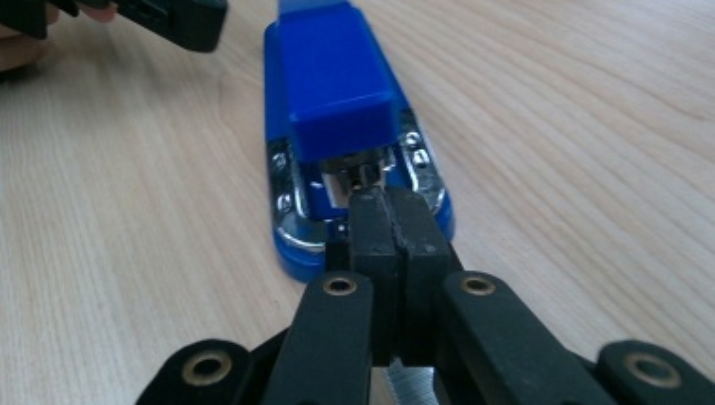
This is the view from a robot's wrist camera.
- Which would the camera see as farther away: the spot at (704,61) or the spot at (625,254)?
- Of the spot at (704,61) and the spot at (625,254), the one farther from the camera is the spot at (704,61).
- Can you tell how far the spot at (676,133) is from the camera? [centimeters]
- Measured from the camera, the spot at (676,133) is 14.6cm away.
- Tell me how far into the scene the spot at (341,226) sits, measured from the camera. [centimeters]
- The spot at (341,226) sits 10.8cm from the camera.
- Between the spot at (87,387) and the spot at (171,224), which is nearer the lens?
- Between the spot at (171,224) and the spot at (87,387), the one more in the foreground is the spot at (87,387).
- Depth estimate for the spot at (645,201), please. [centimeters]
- Relative to the camera, the spot at (645,201) sits at a depth of 13.3cm.
